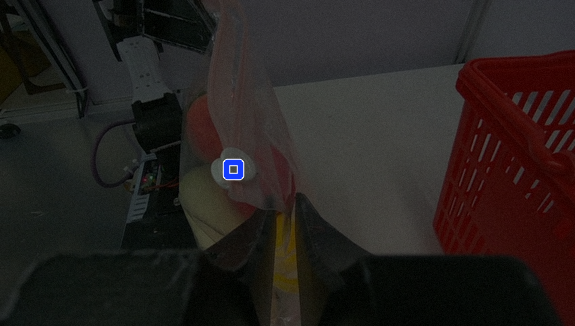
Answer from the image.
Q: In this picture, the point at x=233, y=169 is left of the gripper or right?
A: left
